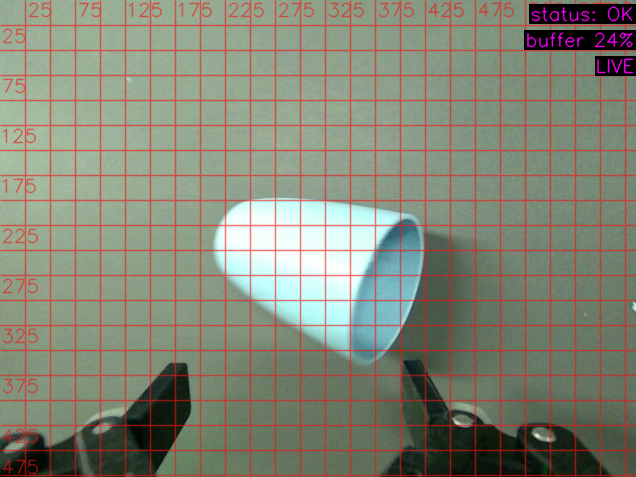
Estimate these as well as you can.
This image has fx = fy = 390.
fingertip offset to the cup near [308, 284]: 0.5 cm right, 4.2 cm up, 1.6 cm forward
